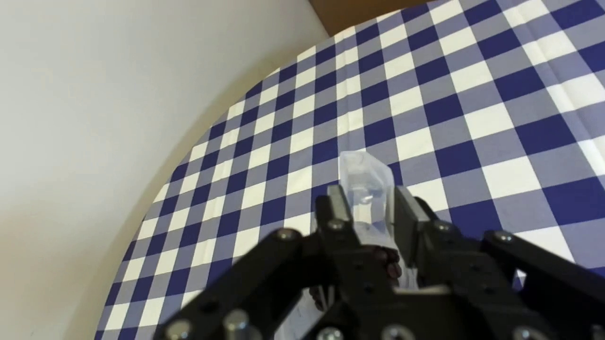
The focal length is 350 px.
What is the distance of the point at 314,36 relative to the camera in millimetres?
1319

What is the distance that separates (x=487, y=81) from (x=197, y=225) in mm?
501

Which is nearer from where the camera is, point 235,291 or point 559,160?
point 235,291

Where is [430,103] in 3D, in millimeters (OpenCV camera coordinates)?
(179, -93, 482)

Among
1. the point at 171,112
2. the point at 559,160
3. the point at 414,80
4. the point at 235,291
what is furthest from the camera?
the point at 171,112

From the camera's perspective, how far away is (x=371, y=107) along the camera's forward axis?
0.542 meters

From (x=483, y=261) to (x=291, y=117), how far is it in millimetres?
561

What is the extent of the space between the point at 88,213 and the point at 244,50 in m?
0.589

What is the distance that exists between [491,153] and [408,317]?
0.374m

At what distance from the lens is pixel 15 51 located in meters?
0.511

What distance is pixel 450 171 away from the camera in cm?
40.8

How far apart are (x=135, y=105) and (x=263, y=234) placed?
0.392 metres

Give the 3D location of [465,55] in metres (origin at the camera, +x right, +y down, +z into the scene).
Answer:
(0.234, -0.163, 0.496)

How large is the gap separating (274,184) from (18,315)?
43.0cm

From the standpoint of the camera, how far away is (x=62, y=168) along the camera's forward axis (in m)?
0.570

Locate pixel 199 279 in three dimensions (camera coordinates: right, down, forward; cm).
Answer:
(-15.7, 16.9, 53.3)

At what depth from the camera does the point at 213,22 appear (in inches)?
34.22

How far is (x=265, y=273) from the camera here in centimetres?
9.9

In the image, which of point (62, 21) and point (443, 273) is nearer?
point (443, 273)

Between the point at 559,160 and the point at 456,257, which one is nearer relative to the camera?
the point at 456,257

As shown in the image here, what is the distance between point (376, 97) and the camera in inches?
21.58

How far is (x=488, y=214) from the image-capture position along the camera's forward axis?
1.175ft

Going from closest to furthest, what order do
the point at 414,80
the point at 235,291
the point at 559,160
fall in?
the point at 235,291 < the point at 559,160 < the point at 414,80
